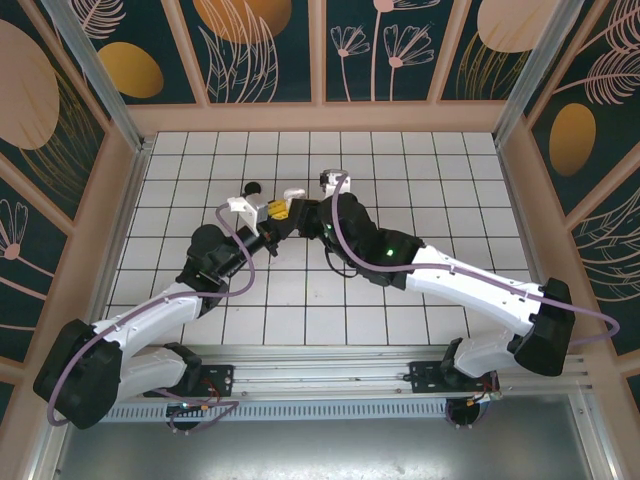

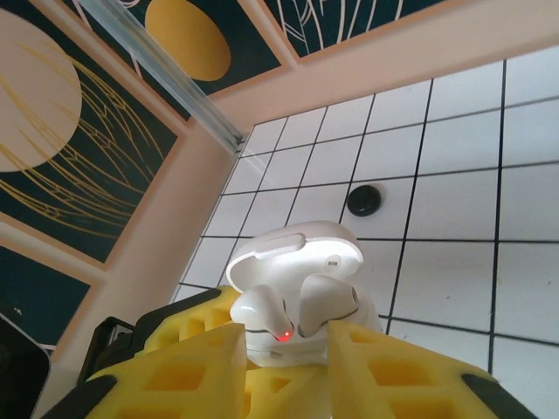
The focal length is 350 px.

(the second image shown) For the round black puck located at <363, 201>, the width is 5 cm.
